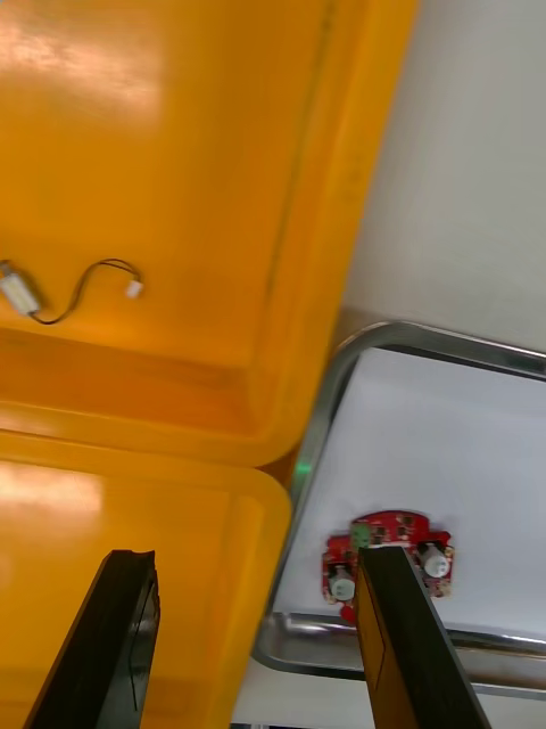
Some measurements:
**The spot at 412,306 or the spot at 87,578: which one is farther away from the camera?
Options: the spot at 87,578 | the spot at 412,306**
the spot at 87,578

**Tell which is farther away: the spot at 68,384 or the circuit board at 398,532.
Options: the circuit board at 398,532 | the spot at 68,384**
the circuit board at 398,532

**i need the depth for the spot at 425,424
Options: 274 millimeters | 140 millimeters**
274 millimeters

